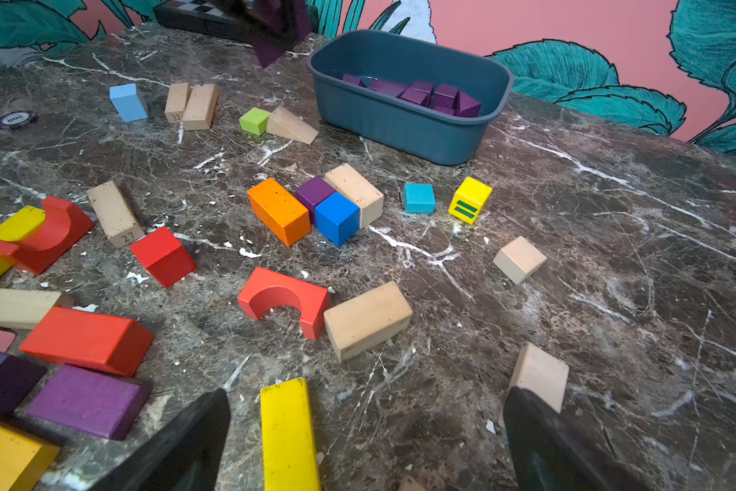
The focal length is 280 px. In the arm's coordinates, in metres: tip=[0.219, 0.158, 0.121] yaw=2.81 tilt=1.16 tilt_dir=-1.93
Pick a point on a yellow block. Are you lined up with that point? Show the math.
Yellow block: at (288, 437)
Going straight down, the gripper lands at: (352, 452)
Offset right in the image ≈ -0.040 m
Offset up in the image ≈ 0.005 m
Image right, in the arm's axes = (cos(yaw), sin(yaw)) = (cos(2.81), sin(2.81)) = (-0.946, 0.326)
Image up, in the arm's axes = (-sin(yaw), cos(yaw)) = (-0.326, -0.946)
Move = offset right × image right + offset up × image up = -0.040 × (-0.946, 0.326) + 0.005 × (-0.326, -0.946) = (0.036, -0.018) m
Target = tip + move = (0.219, 0.158) + (0.036, -0.018) = (0.255, 0.140) m
Length of the move = √(0.036² + (-0.018)²) = 0.040 m
Lined up (within 0.02 m)? 0.040 ≥ 0.02, so no
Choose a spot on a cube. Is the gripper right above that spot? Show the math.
Cube: at (162, 255)
Going straight down, the gripper lands at: (352, 452)
Offset right in the image ≈ -0.156 m
Offset up in the image ≈ 0.115 m
Image right, in the arm's axes = (cos(yaw), sin(yaw)) = (cos(2.81), sin(2.81)) = (-0.946, 0.326)
Image up, in the arm's axes = (-sin(yaw), cos(yaw)) = (-0.326, -0.946)
Move = offset right × image right + offset up × image up = -0.156 × (-0.946, 0.326) + 0.115 × (-0.326, -0.946) = (0.110, -0.160) m
Target = tip + move = (0.219, 0.158) + (0.110, -0.160) = (0.329, -0.002) m
Length of the move = √(0.110² + (-0.160)²) = 0.194 m
Lined up (within 0.02 m)? 0.194 ≥ 0.02, so no
